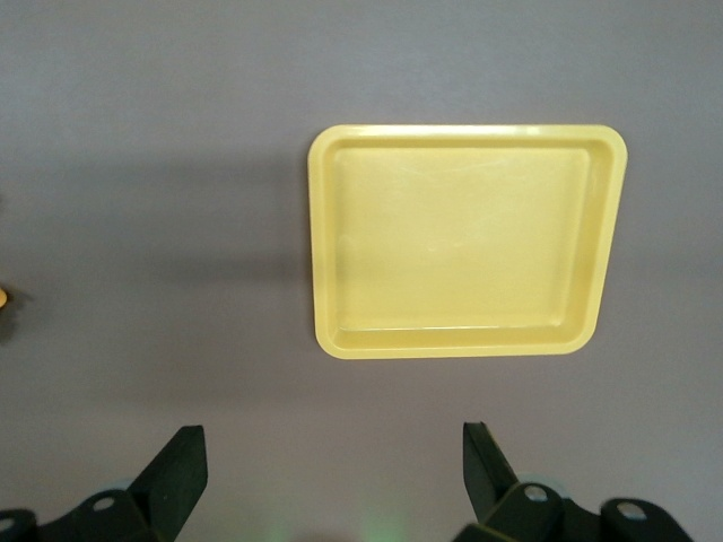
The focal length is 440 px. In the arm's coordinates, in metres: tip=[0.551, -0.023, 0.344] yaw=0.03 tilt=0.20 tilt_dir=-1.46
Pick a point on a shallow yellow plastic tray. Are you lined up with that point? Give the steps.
Shallow yellow plastic tray: at (328, 236)
Where the gripper would land: (345, 229)
Offset right in the image ~ -0.019 m
Offset up in the image ~ -0.003 m
Image right, in the arm's axes = (cos(yaw), sin(yaw)) = (cos(0.03), sin(0.03)) = (1.000, 0.030)
Image up, in the arm's axes = (-sin(yaw), cos(yaw)) = (-0.030, 1.000)
Move = offset right * image right + offset up * image up = -0.019 * (1.000, 0.030) + (-0.003) * (-0.030, 1.000) = (-0.019, -0.004) m
New position = tip + move = (0.551, -0.023) + (-0.019, -0.004) = (0.532, -0.027) m
Length of the move = sqrt((-0.019)**2 + (-0.004)**2) = 0.019 m
Lined up (within 0.02 m)? 0.019 < 0.02, so yes
